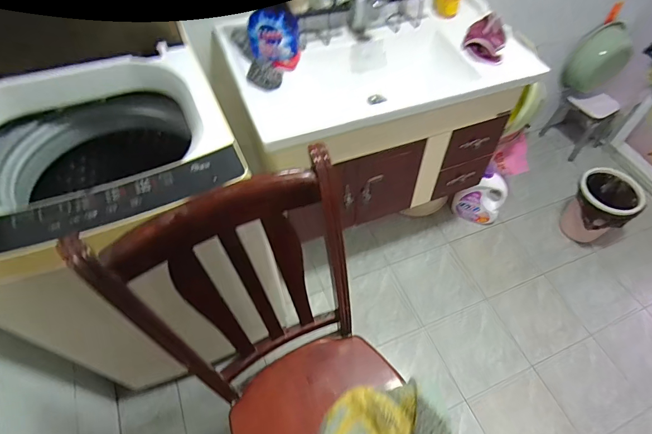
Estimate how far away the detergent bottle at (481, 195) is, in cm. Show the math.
Edges: (458, 216), (503, 176)
True span ≈ 25.8 cm
Span in the image = √((503 - 458)² + (216 - 176)²) = 60 px
Focal length ≈ 380 px
Depth = focal length × true span / span in the image = 380 × 25.8 / 60 = 163.4 cm
